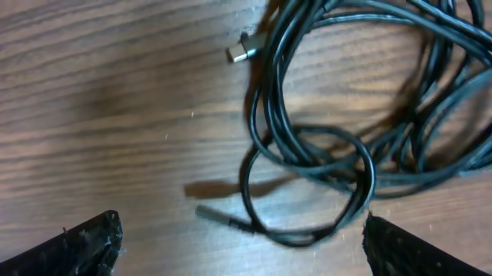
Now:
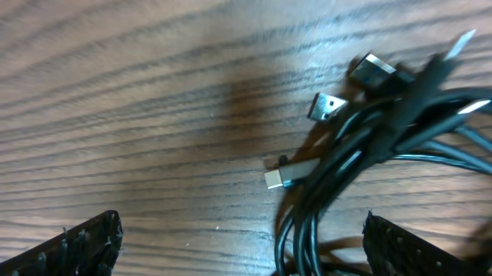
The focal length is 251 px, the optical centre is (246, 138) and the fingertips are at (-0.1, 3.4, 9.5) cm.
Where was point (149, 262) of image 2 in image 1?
[133, 160]
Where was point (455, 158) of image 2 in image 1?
[387, 12]
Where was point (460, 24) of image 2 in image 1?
out of view
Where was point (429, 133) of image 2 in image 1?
out of view
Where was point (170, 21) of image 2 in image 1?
out of view
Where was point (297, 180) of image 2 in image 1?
[258, 51]
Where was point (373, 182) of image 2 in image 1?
[322, 49]
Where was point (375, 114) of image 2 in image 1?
out of view
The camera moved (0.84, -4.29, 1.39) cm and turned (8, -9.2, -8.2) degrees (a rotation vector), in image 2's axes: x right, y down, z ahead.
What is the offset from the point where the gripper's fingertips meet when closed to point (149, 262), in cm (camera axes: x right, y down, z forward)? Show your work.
In image 1: (133, 160)
Lens distortion: small
Corrected for the turn = (133, 160) rotated by (-8, 9.2, 8.2) degrees = (173, 181)
Disparity in y = 181 − 262 = -81 px
Pixels from centre = 181 − 138 = 43 px
Depth = (focal length × move down − pixels from centre × move ahead) ÷ disparity = (251 × (-4.29) − 43 × 1.39) ÷ (-81) = (-1076.79 − 59.77) ÷ (-81) = -1136.56 ÷ (-81) = 14.0 cm
Right of the camera = (x − centre x) × depth ÷ focal length = (149 − 246) × 14.0 ÷ 251 = -5.4 cm
Down from the camera = (y − centre y) × depth ÷ focal length = (262 − 138) × 14.0 ÷ 251 = 6.9 cm
From the fingertips = (right, down, depth) − fingertips = (-5.4, 6.9, 14.0) − (-0.1, 3.4, 9.5) = (-5.3, 3.5, 4.5) cm
Between the fingers? no
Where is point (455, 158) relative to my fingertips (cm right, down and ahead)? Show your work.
In image 1: (387, 12)
Lens distortion: small
Corrected for the turn = (387, 12) rotated by (-8, 9.2, 8.2) degrees = (451, 67)
Disparity in y = 67 − 158 = -91 px
Pixels from centre = 67 − 138 = -71 px
Depth = (focal length × move down − pixels from centre × move ahead) ÷ disparity = (251 × (-4.29) − (-71) × 1.39) ÷ (-91) = (-1076.79 − (-98.69)) ÷ (-91) = -978.1 ÷ (-91) = 10.7 cm
Right of the camera = (x − centre x) × depth ÷ focal length = (455 − 246) × 10.7 ÷ 251 = 8.9 cm
Down from the camera = (y − centre y) × depth ÷ focal length = (158 − 138) × 10.7 ÷ 251 = 0.9 cm
From the fingertips = (right, down, depth) − fingertips = (8.9, 0.9, 10.7) − (-0.1, 3.4, 9.5) = (9.0, -2.5, 1.2) cm
Between the fingers? no
